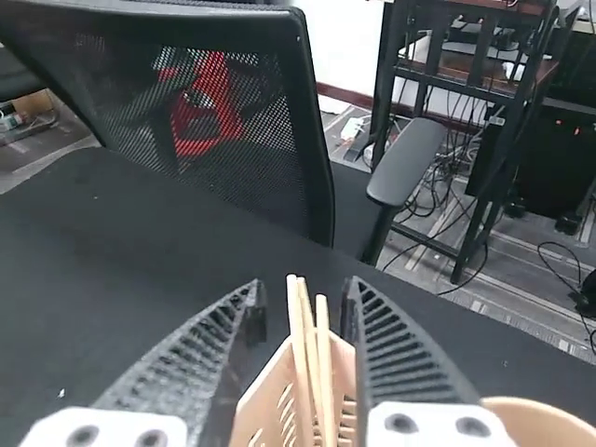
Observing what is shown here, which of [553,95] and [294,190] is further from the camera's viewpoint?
[553,95]

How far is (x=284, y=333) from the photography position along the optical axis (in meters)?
0.384

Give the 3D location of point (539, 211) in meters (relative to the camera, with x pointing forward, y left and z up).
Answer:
(1.547, -0.899, 0.022)

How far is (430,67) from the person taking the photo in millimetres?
1115

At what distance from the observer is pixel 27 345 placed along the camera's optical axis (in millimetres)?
379

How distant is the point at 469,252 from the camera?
130.3 cm

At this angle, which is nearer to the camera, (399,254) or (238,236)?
(238,236)

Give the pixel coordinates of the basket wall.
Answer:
[266, 400]

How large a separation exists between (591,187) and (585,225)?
6.58 inches

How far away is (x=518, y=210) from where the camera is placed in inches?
60.21

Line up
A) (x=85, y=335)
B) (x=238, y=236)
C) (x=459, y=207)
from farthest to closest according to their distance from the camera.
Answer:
(x=459, y=207), (x=238, y=236), (x=85, y=335)

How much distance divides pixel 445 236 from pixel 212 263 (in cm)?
121.3

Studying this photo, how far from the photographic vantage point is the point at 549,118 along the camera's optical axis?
1317 millimetres

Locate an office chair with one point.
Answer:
(186, 92)

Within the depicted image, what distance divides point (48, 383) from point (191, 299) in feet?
0.439

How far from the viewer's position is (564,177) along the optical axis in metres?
1.417

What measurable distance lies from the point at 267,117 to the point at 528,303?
117.8cm

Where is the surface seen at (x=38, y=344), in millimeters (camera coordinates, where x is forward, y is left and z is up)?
(381, 228, -113)

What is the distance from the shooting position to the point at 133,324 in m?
0.395
